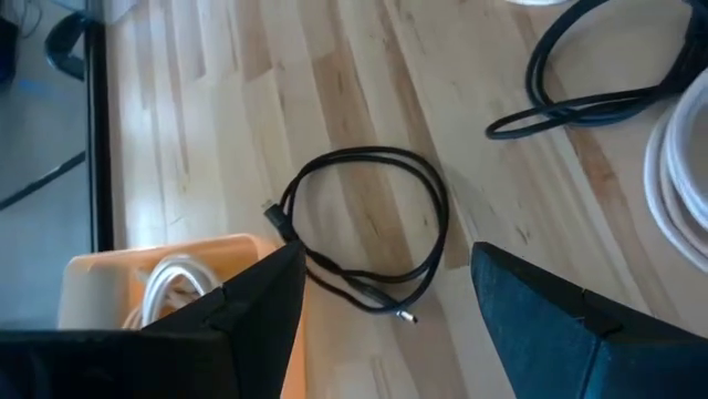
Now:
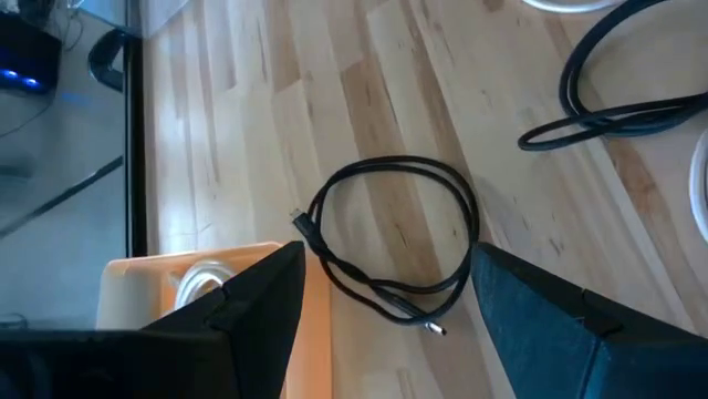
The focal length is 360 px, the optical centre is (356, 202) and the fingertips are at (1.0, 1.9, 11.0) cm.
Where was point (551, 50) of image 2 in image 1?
[518, 42]
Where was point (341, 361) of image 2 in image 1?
[314, 352]
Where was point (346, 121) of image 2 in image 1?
[318, 111]
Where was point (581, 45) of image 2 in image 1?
[546, 38]
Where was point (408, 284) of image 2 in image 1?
[380, 274]
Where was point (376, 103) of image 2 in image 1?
[348, 94]
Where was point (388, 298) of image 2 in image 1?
[361, 288]
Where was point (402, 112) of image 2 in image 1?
[374, 103]
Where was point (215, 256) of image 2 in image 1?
[184, 250]
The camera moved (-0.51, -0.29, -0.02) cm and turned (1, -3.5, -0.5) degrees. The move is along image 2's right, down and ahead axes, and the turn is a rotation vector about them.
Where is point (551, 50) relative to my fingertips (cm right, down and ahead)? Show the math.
In image 1: (518, 42)
Lens distortion: small
Corrected for the turn = (518, 42) rotated by (-1, 3.5, 0.5) degrees = (545, 46)
Parallax in x = 545 - 551 = -6 px, too small to triangulate
Estimated depth: about 27.3 cm
Right of the camera: about 15.0 cm
Down from the camera: about -11.7 cm
From the fingertips = (right, down, depth) - fingertips = (15.0, -11.7, 27.3) - (1.0, 1.9, 11.0) = (14.0, -13.6, 16.3) cm
Would closing now pinch that exact spot? no
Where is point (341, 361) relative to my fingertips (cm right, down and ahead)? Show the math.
In image 1: (314, 352)
Lens distortion: small
Corrected for the turn = (314, 352) rotated by (-1, 3.5, 0.5) degrees = (335, 358)
Parallax in x = 335 - 341 = -6 px, too small to triangulate
Estimated depth: about 29.9 cm
Right of the camera = (x - centre x) * depth / focal length = (341 - 356) * 29.9 / 360 = -1.2 cm
Down from the camera = (y - centre y) * depth / focal length = (361 - 202) * 29.9 / 360 = 13.2 cm
From the fingertips = (right, down, depth) - fingertips = (-1.2, 13.2, 29.9) - (1.0, 1.9, 11.0) = (-2.2, 11.3, 18.9) cm
Would closing now pinch that exact spot? no
